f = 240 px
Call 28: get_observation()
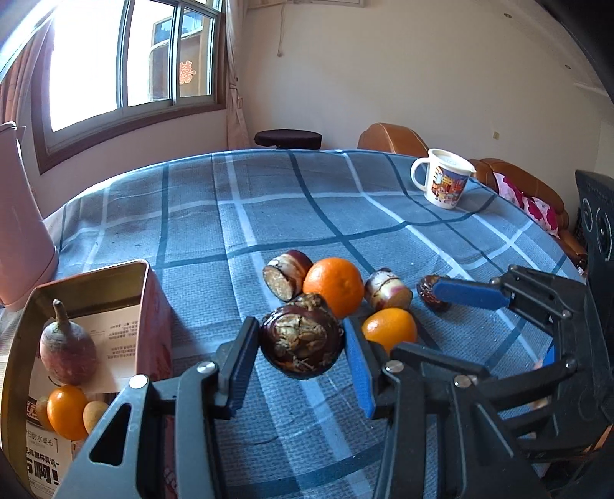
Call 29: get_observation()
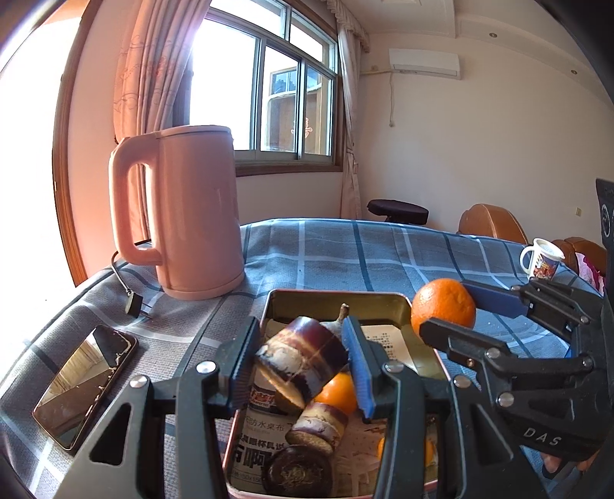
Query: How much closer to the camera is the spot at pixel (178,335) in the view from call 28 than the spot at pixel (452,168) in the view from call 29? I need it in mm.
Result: 1784 millimetres
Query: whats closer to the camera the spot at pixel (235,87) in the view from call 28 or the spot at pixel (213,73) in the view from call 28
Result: The spot at pixel (213,73) in the view from call 28
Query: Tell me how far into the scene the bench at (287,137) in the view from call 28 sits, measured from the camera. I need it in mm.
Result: 1766 millimetres
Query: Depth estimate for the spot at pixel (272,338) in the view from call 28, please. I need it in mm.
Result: 108 millimetres
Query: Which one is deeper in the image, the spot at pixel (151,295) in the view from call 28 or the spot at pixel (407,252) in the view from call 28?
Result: The spot at pixel (407,252) in the view from call 28
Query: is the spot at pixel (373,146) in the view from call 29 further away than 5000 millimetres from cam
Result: No
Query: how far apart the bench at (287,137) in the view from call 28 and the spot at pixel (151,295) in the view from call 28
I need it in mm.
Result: 1946 millimetres
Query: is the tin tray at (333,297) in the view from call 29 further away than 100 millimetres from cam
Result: Yes
